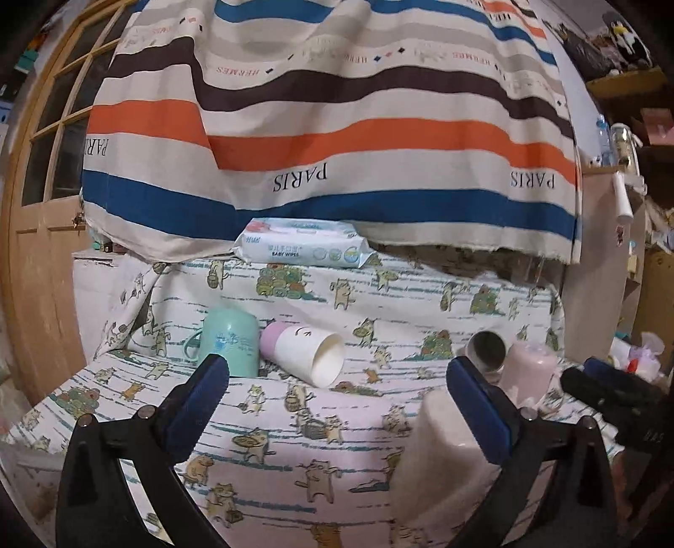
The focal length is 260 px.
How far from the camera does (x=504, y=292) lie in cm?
47.2

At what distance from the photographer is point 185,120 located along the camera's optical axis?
285 mm

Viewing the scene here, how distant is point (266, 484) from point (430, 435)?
0.471 ft

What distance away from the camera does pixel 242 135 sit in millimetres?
356

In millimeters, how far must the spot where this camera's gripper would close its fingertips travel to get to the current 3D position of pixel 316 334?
204

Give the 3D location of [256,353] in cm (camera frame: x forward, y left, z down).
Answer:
(34.3, 11.2, 10.1)

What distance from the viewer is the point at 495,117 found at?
361 mm

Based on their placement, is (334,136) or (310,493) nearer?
(310,493)

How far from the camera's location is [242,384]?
0.977 feet

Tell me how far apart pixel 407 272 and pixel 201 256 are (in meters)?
0.35

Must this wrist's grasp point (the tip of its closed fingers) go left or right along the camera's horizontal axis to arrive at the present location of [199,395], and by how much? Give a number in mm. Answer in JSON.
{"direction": "left", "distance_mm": 52}

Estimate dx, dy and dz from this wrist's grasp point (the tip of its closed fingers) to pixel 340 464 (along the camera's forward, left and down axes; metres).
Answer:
(0.069, -0.004, 0.137)

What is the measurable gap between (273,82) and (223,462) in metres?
0.54

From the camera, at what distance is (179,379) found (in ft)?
0.95

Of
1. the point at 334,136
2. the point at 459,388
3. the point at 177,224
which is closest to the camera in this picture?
the point at 459,388

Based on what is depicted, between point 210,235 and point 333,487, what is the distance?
0.39m

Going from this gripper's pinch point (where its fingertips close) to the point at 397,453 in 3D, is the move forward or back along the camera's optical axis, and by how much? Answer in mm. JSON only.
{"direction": "forward", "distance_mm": 87}

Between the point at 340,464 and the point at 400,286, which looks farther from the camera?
the point at 400,286

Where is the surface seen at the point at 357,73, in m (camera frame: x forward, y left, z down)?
(0.404, -0.043, -0.429)

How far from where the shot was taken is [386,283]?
0.42 m

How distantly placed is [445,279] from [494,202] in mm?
174

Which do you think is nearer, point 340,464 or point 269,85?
point 340,464

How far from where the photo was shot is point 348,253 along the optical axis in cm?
40.1

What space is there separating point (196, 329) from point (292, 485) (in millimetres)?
298

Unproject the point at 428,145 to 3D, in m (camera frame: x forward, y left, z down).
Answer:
(0.412, -0.171, -0.254)

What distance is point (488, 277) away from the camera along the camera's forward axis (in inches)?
20.94

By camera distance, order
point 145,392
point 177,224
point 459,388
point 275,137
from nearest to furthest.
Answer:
point 459,388 < point 145,392 < point 177,224 < point 275,137
